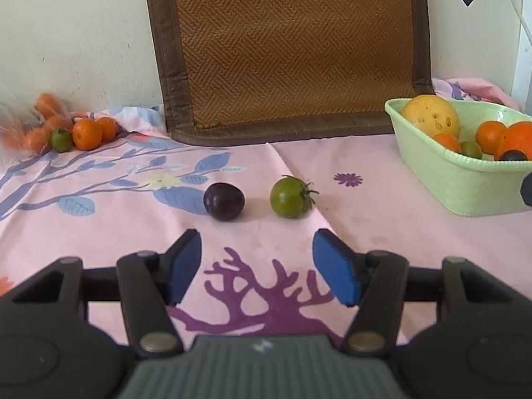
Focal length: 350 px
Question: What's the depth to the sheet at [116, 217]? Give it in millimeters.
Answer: 241 millimeters

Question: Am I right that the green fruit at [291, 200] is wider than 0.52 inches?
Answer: yep

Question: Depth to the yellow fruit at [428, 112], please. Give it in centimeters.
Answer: 29.9 centimeters

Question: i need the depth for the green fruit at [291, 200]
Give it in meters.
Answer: 0.232 meters

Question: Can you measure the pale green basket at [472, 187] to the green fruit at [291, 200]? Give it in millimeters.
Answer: 129 millimeters

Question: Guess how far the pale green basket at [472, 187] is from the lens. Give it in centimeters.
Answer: 21.4 centimeters

